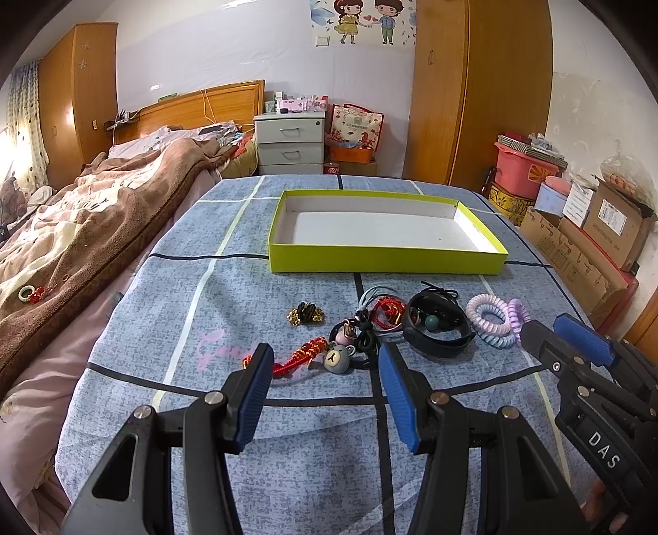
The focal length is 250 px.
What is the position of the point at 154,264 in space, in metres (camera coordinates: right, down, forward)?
(-0.203, -0.023, 0.251)

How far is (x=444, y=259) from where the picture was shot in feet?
0.81

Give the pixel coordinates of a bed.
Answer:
(82, 230)

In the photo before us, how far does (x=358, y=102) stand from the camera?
1452mm

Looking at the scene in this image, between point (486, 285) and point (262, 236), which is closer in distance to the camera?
point (486, 285)

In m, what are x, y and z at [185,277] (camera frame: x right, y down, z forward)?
(-0.148, -0.006, 0.239)

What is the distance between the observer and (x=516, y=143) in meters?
0.73

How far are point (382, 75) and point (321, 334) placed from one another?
75.25 inches

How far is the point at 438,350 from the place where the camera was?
0.18 m

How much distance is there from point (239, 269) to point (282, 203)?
0.400 feet

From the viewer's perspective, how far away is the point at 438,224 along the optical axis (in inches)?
13.82

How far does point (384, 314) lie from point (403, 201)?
0.22 metres

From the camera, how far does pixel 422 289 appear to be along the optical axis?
0.762 ft

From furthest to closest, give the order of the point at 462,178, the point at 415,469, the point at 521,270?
1. the point at 462,178
2. the point at 521,270
3. the point at 415,469

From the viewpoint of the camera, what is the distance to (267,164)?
1338 millimetres

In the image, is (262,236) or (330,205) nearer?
(262,236)

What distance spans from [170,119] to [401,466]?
2246 mm

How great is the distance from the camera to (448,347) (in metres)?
0.17
